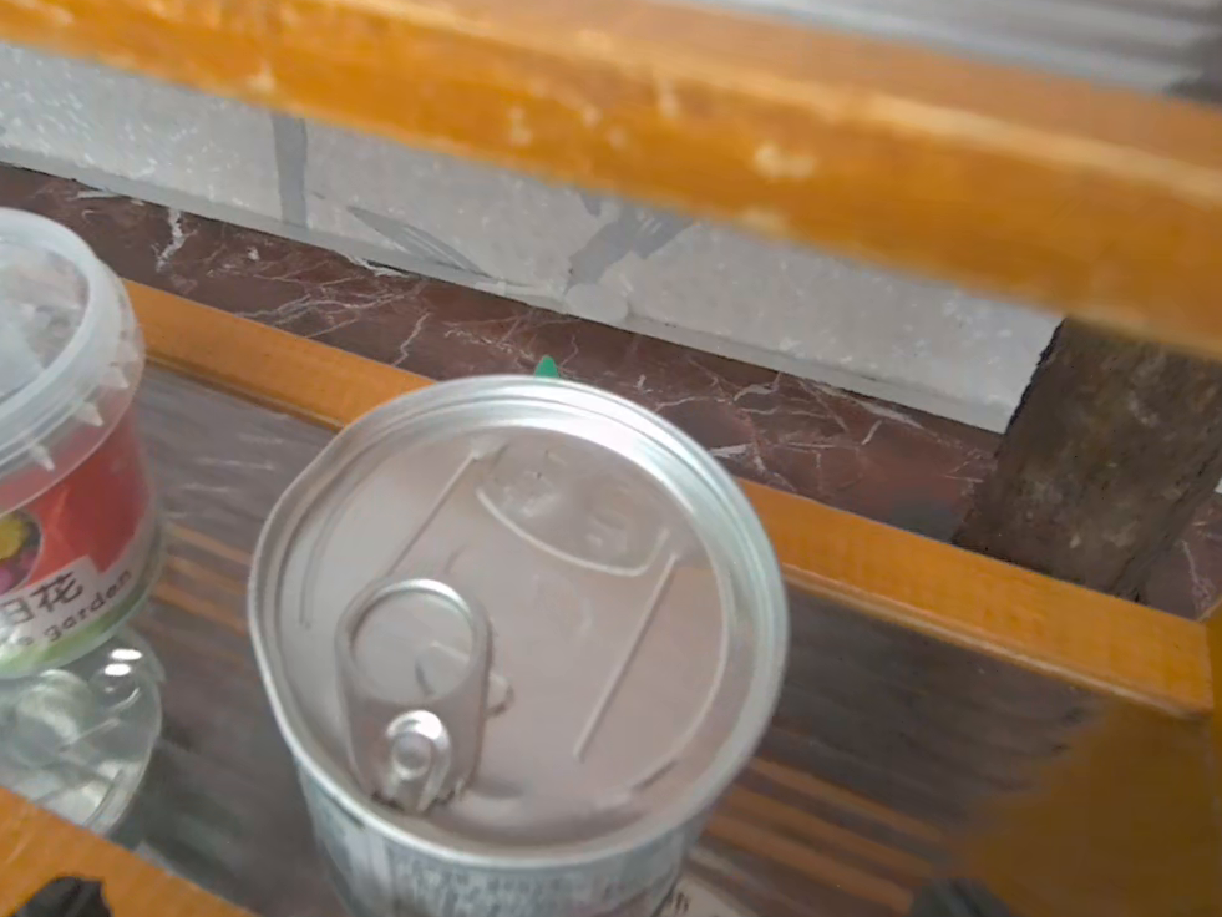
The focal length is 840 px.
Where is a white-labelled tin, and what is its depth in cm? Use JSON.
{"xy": [521, 617], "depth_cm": 12.0}
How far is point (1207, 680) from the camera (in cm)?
17.6
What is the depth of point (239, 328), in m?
0.237
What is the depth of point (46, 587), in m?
0.160
